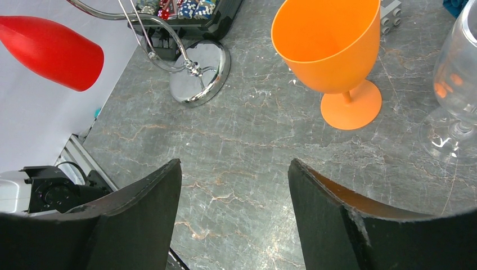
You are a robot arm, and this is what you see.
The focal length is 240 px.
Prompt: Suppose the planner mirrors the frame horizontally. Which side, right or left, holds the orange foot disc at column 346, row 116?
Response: left

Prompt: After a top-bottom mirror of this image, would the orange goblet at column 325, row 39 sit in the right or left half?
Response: right

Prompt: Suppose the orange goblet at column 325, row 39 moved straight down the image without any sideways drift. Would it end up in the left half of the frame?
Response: no

